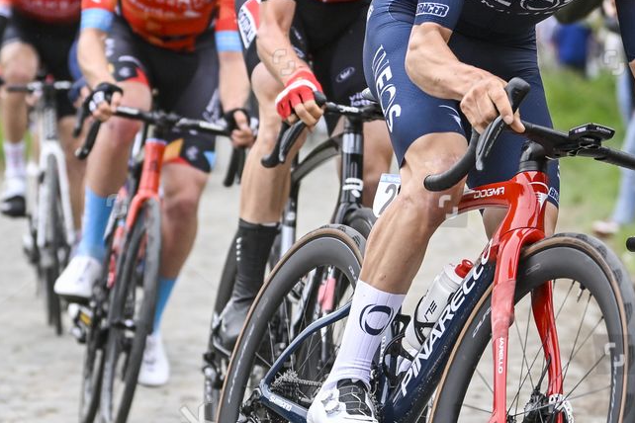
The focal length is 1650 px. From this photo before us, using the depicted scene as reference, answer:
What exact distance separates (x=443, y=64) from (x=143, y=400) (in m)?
4.66

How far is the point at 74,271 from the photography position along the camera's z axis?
792 centimetres

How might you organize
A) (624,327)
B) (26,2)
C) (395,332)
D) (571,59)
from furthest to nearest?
1. (571,59)
2. (26,2)
3. (395,332)
4. (624,327)

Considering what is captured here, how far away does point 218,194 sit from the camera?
1927 centimetres

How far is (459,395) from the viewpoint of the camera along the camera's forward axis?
4.41 meters

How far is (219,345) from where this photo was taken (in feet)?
21.4

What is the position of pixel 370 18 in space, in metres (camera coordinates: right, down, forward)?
(0.17, -0.60, 5.15)

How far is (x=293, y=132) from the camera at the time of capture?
223 inches

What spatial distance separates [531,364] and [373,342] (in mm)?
649

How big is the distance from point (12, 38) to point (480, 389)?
723 centimetres

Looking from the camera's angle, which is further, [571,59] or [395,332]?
[571,59]

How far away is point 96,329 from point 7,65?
3.98 m

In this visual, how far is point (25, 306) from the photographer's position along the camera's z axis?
1222cm

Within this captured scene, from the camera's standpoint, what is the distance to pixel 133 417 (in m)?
8.21

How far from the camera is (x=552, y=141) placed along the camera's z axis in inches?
168

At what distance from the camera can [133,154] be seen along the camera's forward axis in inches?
306

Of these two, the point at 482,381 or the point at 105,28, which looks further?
the point at 105,28

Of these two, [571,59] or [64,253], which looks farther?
[571,59]

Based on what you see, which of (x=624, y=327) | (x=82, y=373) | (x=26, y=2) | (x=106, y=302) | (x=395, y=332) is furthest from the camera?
(x=26, y=2)

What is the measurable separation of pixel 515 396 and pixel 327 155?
2.69 m

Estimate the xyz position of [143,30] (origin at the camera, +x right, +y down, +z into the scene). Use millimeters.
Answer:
(-870, -913, 8388)

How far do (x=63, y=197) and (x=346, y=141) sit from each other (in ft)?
16.2

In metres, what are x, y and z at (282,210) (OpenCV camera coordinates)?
(-0.14, -0.01, 6.70)
